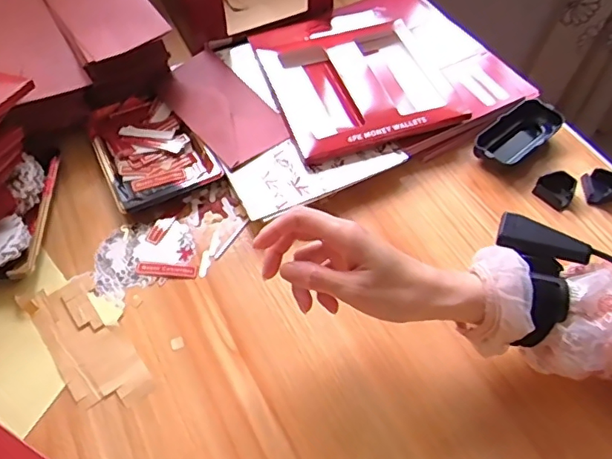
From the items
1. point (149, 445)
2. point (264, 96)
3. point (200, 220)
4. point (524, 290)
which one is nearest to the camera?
point (524, 290)

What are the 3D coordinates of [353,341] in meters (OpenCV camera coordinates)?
(0.042, 0.101, 0.484)

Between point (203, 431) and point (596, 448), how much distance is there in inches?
12.36

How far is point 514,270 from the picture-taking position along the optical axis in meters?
0.397

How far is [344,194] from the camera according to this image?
23.48 inches

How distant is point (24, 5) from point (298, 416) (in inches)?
21.84

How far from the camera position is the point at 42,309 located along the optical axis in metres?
0.498

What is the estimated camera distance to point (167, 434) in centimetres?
43.9

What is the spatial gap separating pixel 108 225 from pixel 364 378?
306 mm

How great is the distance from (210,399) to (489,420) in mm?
232

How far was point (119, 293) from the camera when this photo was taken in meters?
0.511

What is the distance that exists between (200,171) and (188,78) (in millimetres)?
125

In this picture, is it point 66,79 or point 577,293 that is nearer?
point 577,293

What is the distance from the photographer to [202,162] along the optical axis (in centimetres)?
60.2

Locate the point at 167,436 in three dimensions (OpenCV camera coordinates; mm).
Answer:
(-113, 168, 437)

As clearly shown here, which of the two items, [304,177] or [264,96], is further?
[264,96]

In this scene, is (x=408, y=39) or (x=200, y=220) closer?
(x=200, y=220)

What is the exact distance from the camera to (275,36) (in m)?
0.703

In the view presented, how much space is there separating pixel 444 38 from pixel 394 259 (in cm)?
48.2

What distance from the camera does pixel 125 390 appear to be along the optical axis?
458 mm

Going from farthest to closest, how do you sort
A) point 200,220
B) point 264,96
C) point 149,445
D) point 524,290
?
point 264,96
point 200,220
point 149,445
point 524,290

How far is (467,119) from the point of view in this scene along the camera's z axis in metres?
0.601

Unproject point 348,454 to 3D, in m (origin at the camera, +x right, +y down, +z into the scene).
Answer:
(0.034, 0.179, 0.427)
